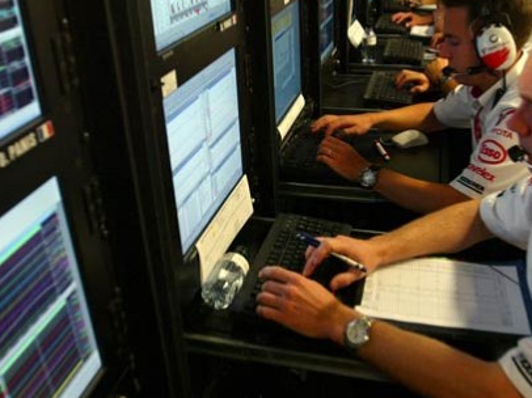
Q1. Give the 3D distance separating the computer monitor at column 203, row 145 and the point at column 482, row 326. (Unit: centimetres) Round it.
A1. 51

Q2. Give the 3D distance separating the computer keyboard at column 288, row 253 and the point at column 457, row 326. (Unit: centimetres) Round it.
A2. 31

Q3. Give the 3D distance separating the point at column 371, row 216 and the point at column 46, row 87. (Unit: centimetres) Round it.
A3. 107

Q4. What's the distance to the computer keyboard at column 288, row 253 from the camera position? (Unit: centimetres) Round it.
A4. 124

